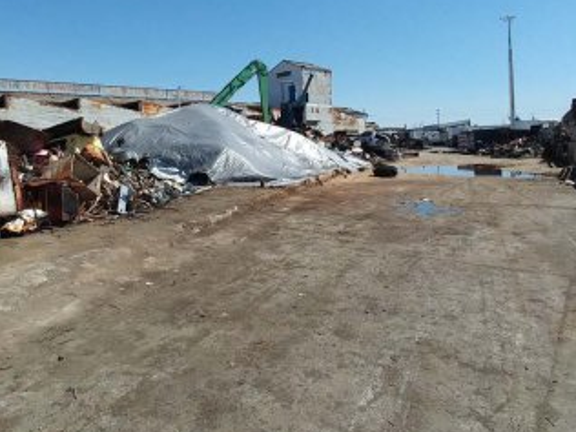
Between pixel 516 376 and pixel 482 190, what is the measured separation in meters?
13.4

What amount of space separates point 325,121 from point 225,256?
3804 centimetres

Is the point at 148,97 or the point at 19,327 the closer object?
the point at 19,327

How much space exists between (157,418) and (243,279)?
346 cm

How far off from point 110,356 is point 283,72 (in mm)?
50259

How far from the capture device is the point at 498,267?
7.75 meters

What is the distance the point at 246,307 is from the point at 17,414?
8.83 feet

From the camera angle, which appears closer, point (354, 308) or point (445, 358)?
point (445, 358)

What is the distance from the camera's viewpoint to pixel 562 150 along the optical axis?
28.5 meters

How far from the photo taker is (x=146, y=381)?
14.6ft

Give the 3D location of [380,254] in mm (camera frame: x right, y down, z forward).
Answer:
(1368, 556, 8640)

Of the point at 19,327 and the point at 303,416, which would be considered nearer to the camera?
the point at 303,416

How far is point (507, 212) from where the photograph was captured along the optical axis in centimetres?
1259

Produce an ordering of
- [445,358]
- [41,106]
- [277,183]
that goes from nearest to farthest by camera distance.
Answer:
[445,358] < [277,183] < [41,106]

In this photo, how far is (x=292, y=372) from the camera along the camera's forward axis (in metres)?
4.59

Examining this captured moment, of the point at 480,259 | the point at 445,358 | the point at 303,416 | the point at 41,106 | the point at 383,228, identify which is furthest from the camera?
the point at 41,106

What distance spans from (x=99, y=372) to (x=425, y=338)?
2.86 meters

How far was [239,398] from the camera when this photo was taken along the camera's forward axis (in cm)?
420

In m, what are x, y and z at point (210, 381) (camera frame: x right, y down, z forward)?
(-0.61, 1.27, 4.45)

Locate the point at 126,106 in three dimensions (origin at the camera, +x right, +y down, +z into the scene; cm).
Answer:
(-812, -551, 2765)

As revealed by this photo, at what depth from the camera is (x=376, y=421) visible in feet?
12.8

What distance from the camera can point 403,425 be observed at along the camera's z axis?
3.86 metres

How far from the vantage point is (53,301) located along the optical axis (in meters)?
6.39
